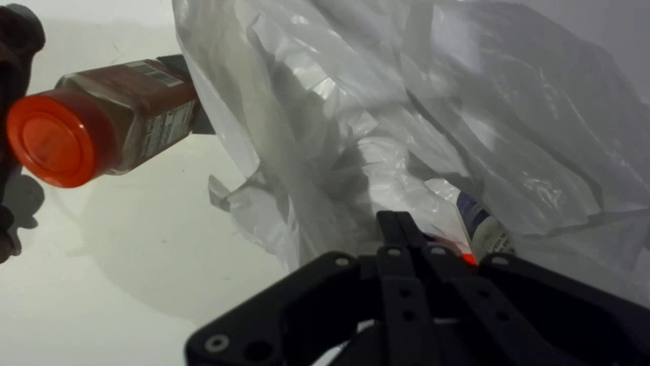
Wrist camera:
Query: Range to the purple-and-white label at column 490, row 229, in centimeters? Just the number.
Result: 19.9
Query: Estimate the camera's range to the spot at pixel column 168, row 32. (in centimeters) Just the number.
Result: 24.5
Query: Estimate how far from the lens the spot at pixel column 621, row 140 is. (in centimeters) Just the number.
Result: 22.2
Query: checking depth order, the spot at pixel column 358, row 349 or the spot at pixel column 559, row 206 nearer the camera?
Result: spot at pixel column 358, row 349
